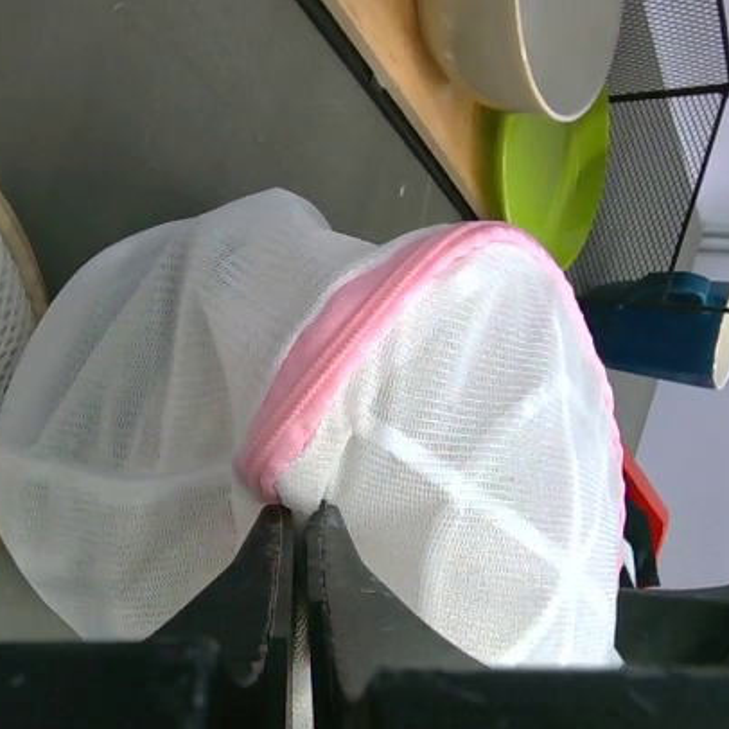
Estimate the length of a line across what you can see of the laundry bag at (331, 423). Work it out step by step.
Actual size ≈ 16.9 cm
Endpoints: (3, 402), (619, 442)
Size in the image = √((619 − 3)² + (442 − 402)²) = 617 px
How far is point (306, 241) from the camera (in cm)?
14.8
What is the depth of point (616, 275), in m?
0.645
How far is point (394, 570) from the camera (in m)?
0.141
